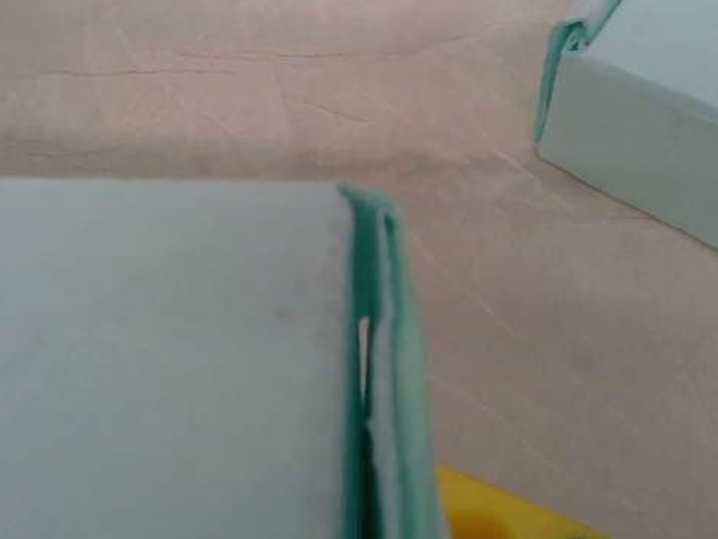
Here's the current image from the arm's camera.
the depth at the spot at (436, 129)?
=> 16.1 cm.
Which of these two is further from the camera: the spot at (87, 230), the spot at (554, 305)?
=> The spot at (87, 230).
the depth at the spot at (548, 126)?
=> 14.0 cm.
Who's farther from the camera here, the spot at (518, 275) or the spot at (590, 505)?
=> The spot at (518, 275).
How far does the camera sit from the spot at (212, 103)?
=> 17.3 cm.
